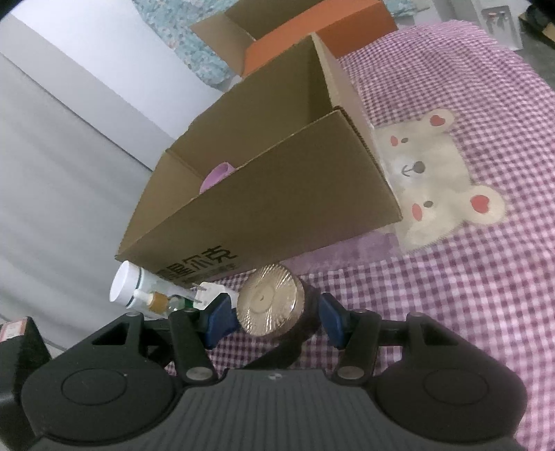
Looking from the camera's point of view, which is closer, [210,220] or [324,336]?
[324,336]

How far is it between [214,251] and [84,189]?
3.423 feet

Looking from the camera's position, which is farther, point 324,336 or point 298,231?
point 298,231

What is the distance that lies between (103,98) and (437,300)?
1.199m

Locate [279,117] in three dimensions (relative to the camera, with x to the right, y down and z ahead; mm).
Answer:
(7, -163, 328)

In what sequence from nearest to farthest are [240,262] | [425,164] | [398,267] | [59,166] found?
1. [398,267]
2. [425,164]
3. [240,262]
4. [59,166]

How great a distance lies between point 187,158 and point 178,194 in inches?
2.62

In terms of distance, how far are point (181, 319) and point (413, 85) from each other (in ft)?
1.125

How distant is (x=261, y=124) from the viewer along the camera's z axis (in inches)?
13.40

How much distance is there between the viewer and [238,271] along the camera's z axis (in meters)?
0.281

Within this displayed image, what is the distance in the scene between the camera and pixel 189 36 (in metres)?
1.009

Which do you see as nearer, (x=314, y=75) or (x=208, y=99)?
(x=314, y=75)

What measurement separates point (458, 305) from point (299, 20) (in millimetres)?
757

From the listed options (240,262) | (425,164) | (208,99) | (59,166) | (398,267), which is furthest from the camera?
(208,99)

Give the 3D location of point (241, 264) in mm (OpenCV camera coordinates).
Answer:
(-34, 30, 265)

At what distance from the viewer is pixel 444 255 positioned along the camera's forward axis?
5.99 inches

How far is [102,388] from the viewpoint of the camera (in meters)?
0.042

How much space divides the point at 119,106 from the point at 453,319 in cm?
117.6

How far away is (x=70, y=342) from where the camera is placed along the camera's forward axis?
708 millimetres

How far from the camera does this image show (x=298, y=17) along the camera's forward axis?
54.2 centimetres

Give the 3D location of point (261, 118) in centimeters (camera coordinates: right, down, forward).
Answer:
(-1.8, -16.3, 33.2)

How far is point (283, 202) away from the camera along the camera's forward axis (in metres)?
0.178

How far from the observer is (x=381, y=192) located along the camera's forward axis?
16.3 centimetres
